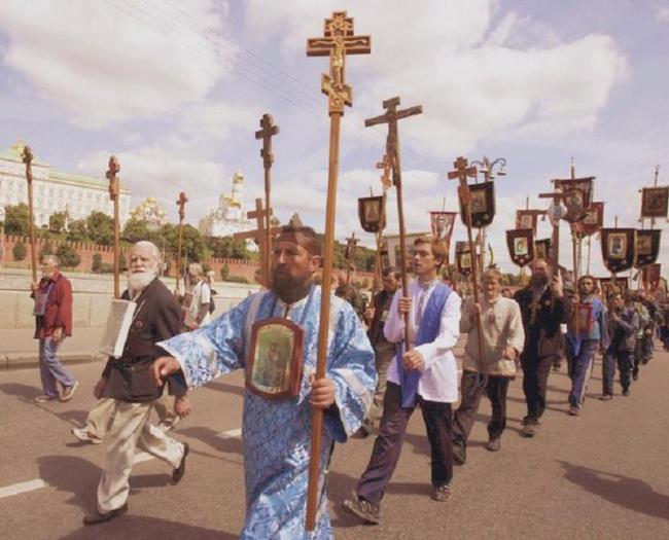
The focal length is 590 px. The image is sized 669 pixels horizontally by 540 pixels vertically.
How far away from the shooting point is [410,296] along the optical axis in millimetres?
4520

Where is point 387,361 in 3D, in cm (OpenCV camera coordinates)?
(60, 104, 668)

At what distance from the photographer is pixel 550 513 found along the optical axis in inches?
170

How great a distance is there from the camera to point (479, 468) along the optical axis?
535 cm

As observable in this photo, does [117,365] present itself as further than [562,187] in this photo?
No

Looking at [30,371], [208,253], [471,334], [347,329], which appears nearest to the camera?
[347,329]

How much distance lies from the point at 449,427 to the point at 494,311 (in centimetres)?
194

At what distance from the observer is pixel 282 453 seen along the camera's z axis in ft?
8.21

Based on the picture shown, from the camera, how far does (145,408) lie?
13.3ft

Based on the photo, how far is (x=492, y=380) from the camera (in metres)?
5.97

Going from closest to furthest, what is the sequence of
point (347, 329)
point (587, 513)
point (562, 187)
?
1. point (347, 329)
2. point (587, 513)
3. point (562, 187)

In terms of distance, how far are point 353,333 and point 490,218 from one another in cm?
995

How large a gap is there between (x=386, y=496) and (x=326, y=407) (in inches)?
96.2

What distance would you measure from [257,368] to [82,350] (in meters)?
9.82

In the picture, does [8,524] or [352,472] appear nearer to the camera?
[8,524]

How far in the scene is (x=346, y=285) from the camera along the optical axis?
8219mm

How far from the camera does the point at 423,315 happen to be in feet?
14.3

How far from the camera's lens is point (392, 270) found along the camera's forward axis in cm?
674

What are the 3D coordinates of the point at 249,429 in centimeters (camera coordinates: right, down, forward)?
(-38, 71, 262)

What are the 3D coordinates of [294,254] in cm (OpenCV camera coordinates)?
(-18, -7, 267)

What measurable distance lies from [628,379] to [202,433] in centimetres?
773

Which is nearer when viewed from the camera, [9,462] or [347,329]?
[347,329]

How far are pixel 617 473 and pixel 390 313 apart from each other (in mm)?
2858
